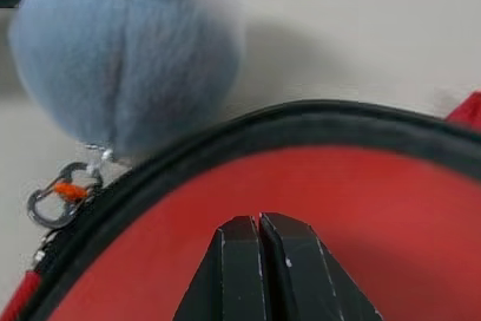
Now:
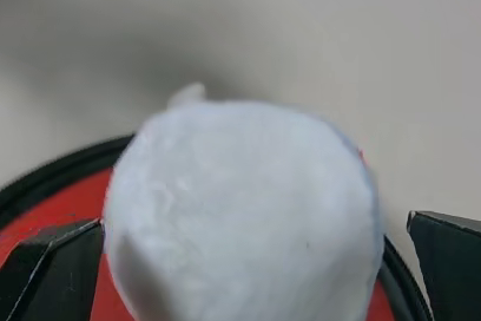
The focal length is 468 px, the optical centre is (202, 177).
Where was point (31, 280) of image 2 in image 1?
on the gripper
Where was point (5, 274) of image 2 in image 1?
on the gripper
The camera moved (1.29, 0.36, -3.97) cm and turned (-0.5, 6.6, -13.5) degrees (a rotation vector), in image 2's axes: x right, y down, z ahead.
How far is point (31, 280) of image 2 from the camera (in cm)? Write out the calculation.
Match in image 1: it moves with the camera, so can't triangulate
Depth by eye ≈ 7.0 cm
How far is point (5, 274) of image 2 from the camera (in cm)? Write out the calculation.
Match in image 1: it moves with the camera, so can't triangulate
Depth by eye ≈ 7.1 cm
